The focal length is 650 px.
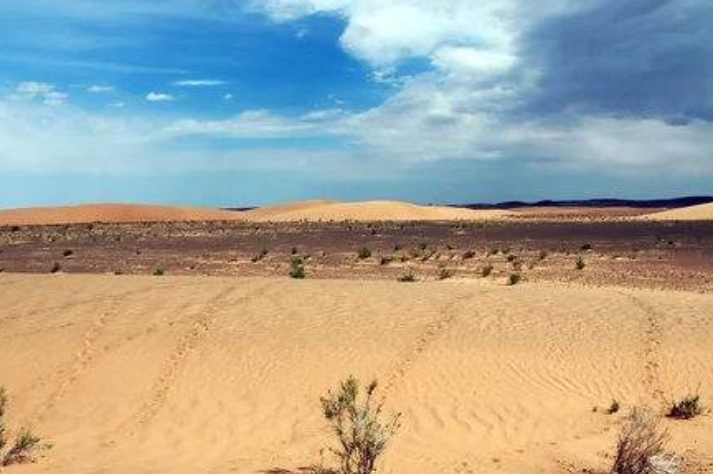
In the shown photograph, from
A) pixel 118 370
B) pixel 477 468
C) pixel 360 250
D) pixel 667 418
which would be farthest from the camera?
pixel 360 250

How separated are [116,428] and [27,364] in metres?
3.46

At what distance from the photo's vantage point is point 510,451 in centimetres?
824

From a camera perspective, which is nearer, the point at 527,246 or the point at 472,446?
the point at 472,446

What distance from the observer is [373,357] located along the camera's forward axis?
1176 centimetres

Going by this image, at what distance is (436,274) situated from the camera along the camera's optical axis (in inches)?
929

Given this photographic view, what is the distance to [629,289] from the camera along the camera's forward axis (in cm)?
1804

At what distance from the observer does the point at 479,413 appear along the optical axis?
9626mm

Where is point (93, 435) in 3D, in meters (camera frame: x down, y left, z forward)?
(2.79, 3.71, 9.22)

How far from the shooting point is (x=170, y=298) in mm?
15421

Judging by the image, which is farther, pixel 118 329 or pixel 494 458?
pixel 118 329

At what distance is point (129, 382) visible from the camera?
36.2ft

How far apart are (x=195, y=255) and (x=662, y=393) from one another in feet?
88.1

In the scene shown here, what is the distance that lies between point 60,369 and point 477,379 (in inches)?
288

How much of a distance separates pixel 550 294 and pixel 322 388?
7586 mm

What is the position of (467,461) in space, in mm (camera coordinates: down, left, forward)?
(2741, -1363, 7916)

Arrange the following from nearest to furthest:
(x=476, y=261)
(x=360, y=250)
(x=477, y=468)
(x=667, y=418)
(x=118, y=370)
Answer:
1. (x=477, y=468)
2. (x=667, y=418)
3. (x=118, y=370)
4. (x=476, y=261)
5. (x=360, y=250)

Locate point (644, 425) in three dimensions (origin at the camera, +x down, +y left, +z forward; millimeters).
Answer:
(2020, -3094, 6922)

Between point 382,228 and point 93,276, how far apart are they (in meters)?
42.2

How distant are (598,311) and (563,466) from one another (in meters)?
7.18

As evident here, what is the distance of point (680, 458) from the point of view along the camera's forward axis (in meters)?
7.58

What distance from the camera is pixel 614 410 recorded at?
9.42m

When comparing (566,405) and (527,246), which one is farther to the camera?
(527,246)
